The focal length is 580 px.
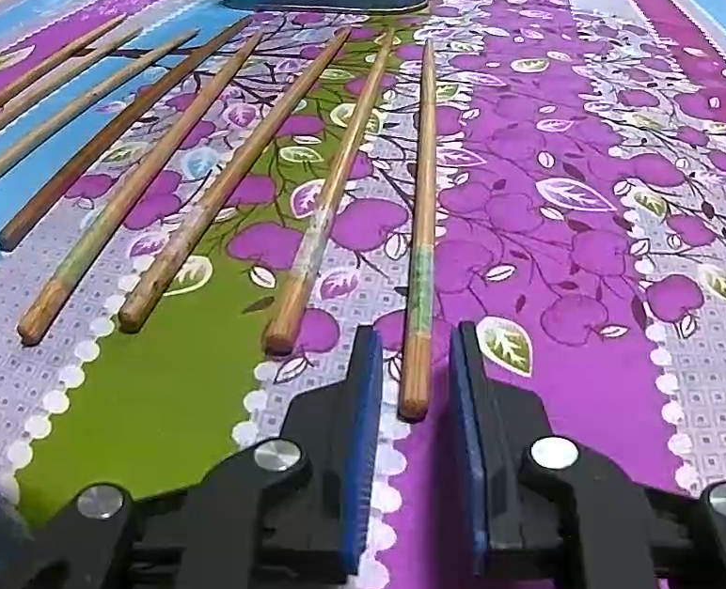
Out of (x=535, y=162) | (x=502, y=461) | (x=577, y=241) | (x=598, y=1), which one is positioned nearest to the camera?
(x=502, y=461)

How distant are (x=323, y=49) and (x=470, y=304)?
0.19 m

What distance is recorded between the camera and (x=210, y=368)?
137 mm

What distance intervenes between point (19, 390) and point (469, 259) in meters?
0.13

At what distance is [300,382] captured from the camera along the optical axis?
0.441 feet

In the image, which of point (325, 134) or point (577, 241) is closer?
point (577, 241)

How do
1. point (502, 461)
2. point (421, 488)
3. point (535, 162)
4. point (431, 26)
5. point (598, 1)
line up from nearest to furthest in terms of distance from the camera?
point (502, 461)
point (421, 488)
point (535, 162)
point (431, 26)
point (598, 1)

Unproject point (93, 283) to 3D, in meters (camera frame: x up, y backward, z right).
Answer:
(0.001, -0.159, -0.080)

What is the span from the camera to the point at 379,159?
0.675ft

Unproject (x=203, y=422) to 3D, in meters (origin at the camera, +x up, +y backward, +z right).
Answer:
(-0.030, -0.126, -0.036)

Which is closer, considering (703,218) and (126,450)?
(126,450)

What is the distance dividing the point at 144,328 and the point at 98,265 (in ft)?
0.11

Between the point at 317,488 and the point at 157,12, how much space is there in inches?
15.61

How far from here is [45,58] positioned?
309 millimetres

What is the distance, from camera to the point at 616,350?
0.14 metres

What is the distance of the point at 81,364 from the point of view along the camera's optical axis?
137 millimetres

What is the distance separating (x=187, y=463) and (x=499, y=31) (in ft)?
1.00

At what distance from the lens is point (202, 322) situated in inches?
5.84

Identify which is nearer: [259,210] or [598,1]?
[259,210]

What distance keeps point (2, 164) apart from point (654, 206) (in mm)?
256

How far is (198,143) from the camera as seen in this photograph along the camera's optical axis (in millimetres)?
218

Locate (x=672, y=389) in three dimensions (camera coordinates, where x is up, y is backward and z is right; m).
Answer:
(-0.026, -0.126, 0.075)

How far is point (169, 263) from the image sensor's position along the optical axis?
6.27 inches
